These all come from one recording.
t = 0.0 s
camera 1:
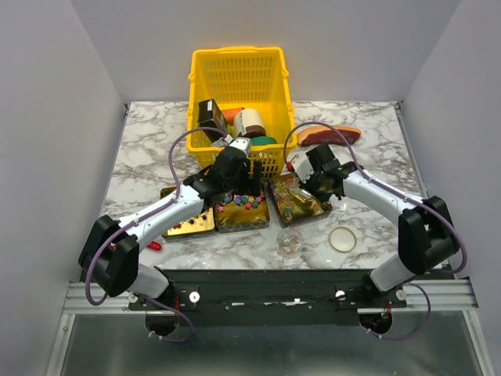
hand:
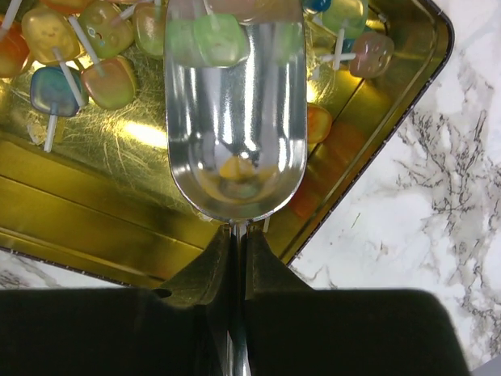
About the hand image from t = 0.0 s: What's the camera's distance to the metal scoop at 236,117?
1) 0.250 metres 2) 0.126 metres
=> 2)
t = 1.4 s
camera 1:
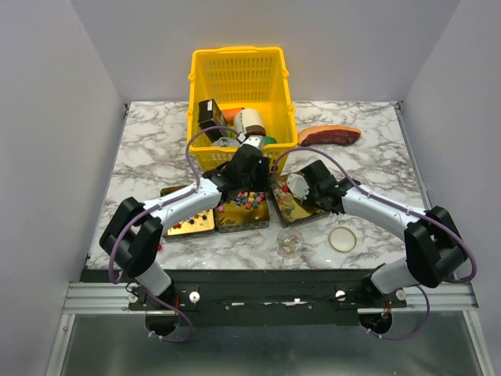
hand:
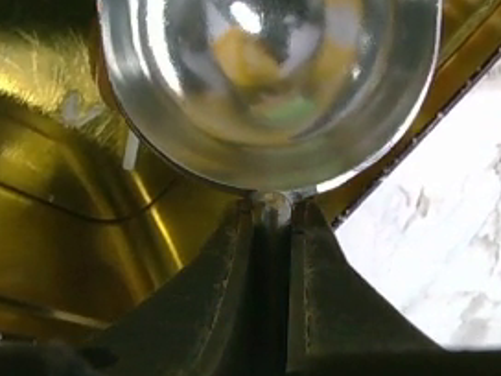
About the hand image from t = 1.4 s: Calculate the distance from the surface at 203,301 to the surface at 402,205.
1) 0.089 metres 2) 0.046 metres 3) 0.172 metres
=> 3)
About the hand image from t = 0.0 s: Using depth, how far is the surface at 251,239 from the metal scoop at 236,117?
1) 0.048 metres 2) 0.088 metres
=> 1)
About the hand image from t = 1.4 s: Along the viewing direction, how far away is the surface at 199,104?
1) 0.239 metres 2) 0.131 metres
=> 2)
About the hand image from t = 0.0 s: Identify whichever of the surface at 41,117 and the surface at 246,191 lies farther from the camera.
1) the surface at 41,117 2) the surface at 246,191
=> 1)
